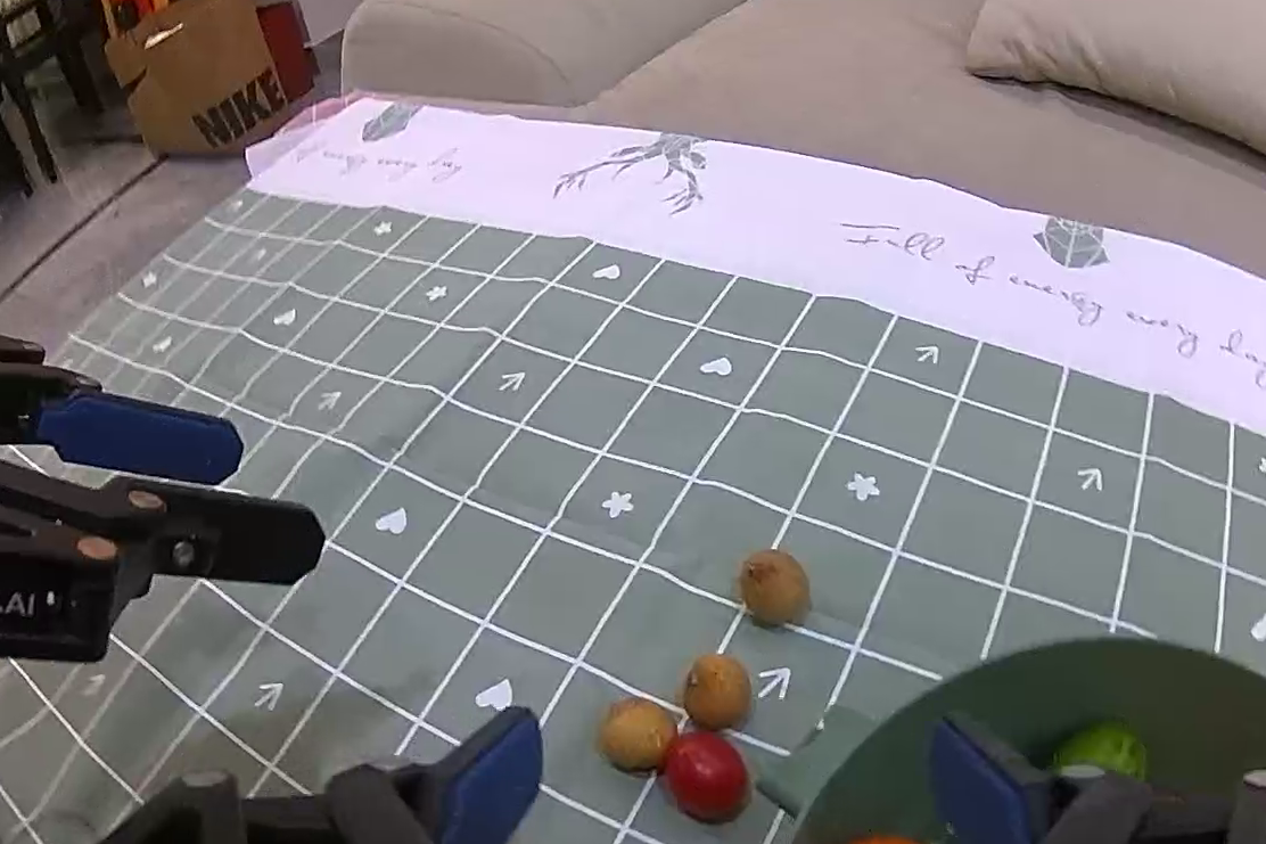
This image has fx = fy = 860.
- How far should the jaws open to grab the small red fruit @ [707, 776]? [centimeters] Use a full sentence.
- The width across the small red fruit @ [707, 776] works out to 3.3 cm.
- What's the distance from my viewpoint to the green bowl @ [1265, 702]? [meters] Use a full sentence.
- In camera coordinates, the green bowl @ [1265, 702] has a depth of 0.221 m.
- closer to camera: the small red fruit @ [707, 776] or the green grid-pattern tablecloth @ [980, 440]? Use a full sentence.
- Comparing the small red fruit @ [707, 776] with the green grid-pattern tablecloth @ [980, 440], the nearer to the camera is the small red fruit.
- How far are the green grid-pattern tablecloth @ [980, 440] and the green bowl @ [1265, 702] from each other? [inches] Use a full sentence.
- Taking depth into account, the green grid-pattern tablecloth @ [980, 440] and the green bowl @ [1265, 702] are 7.8 in apart.
